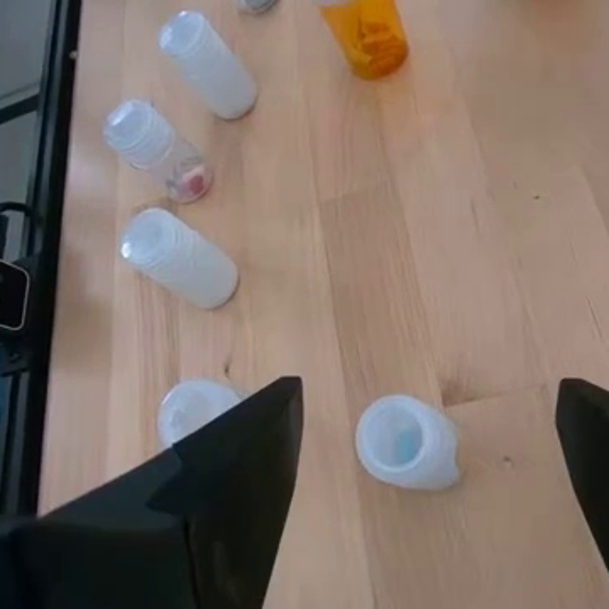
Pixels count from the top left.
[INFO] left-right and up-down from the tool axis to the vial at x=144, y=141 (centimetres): left by 14.3 / up by 3.4
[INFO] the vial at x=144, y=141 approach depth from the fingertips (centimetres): 21.6
